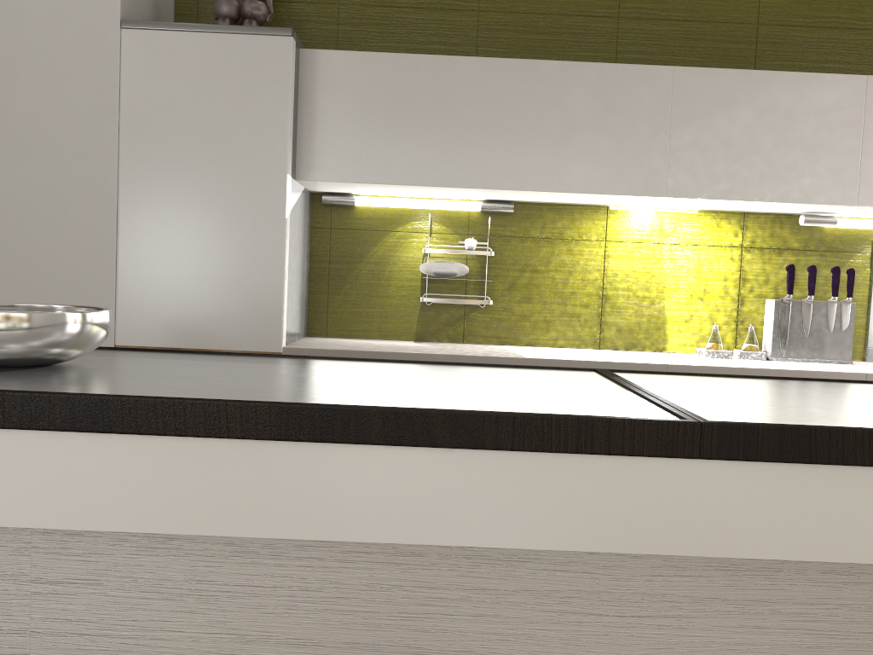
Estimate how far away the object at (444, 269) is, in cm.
277.9
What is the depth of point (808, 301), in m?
2.724
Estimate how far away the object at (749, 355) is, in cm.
278.6
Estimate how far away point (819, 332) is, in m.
2.724
